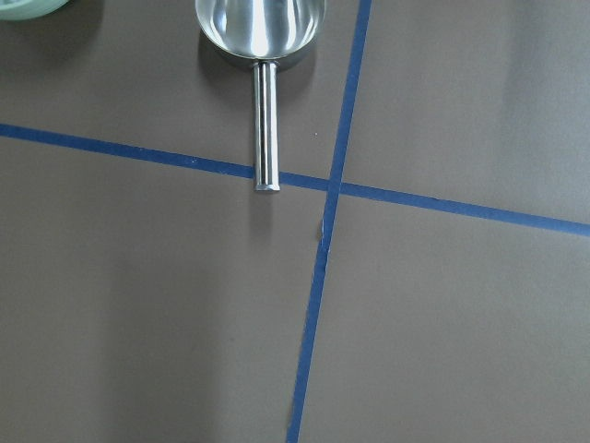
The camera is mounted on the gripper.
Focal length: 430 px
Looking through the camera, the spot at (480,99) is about 365 millimeters away.
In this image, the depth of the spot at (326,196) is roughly 356 millimeters.
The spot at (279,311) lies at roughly 352 millimeters from the camera.
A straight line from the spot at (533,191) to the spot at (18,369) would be 450 millimeters long.
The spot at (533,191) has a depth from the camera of 367 millimeters.
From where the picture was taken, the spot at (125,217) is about 345 millimeters away.
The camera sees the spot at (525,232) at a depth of 366 millimeters.
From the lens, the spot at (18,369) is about 339 millimeters away.
